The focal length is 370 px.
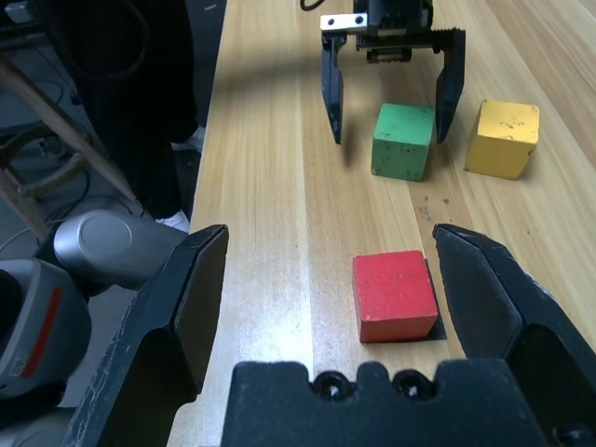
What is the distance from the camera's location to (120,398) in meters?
0.065

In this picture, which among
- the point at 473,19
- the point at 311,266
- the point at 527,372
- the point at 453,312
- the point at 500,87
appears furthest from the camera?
the point at 473,19

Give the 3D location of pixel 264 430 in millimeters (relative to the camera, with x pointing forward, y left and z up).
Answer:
(54, 4, -31)

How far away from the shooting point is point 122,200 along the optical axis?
1.312 meters

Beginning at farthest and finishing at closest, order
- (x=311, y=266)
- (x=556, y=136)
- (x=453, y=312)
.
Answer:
(x=556, y=136) > (x=311, y=266) > (x=453, y=312)

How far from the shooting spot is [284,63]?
0.392m

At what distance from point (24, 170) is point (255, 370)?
1754 millimetres

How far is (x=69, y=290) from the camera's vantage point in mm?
387

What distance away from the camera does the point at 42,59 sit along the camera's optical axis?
2117 mm

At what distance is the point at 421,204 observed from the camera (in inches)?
10.66

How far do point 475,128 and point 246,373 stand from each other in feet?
0.876

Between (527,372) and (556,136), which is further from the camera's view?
(556,136)

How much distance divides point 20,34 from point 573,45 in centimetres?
289.7

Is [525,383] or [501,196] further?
[501,196]

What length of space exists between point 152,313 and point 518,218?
258mm

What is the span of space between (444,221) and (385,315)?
0.105 metres

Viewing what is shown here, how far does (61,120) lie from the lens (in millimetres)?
1076

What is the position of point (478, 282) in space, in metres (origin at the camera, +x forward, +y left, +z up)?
(0.095, -0.048, -0.015)

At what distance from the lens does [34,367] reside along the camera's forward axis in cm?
33.1

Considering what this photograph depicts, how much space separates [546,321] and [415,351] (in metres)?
0.148

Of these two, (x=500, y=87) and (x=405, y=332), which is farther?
(x=500, y=87)

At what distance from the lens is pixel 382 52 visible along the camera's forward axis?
28.0 cm

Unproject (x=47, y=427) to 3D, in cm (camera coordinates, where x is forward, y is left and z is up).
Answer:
(32.5, 22.1, -18.3)
